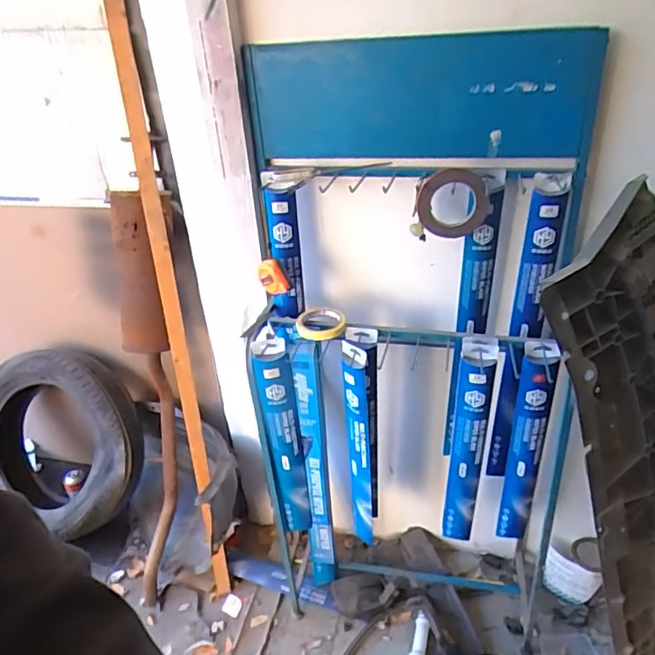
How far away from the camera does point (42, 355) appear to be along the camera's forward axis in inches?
62.67

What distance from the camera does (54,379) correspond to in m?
1.568

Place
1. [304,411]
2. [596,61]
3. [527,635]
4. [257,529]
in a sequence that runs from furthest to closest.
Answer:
[257,529]
[527,635]
[304,411]
[596,61]

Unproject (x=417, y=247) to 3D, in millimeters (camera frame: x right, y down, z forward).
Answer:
(174, -155, 1063)

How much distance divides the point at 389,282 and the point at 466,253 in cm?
17.3

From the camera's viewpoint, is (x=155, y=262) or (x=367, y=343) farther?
(x=155, y=262)

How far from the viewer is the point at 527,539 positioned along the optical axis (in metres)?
1.511

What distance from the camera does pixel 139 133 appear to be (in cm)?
117.2

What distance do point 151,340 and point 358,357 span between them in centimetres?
66.8

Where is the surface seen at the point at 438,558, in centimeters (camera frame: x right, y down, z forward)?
(31.4, 65.2, 155.8)

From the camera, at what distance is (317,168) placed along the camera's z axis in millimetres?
1046

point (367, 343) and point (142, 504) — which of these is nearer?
point (367, 343)

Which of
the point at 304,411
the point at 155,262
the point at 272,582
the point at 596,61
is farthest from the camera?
the point at 272,582

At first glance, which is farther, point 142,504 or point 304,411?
point 142,504

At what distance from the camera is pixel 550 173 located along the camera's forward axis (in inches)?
37.31

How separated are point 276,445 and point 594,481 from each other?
2.029 ft

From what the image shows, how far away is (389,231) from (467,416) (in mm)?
388

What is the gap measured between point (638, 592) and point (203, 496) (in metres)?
0.949

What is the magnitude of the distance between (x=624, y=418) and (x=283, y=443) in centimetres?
65.4

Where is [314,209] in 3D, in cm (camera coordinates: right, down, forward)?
(-2.5, -22.3, 104.3)

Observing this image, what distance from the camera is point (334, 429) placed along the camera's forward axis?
4.829 feet

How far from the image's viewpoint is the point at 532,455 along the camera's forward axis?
1.129 metres

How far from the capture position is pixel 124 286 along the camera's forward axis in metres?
1.391
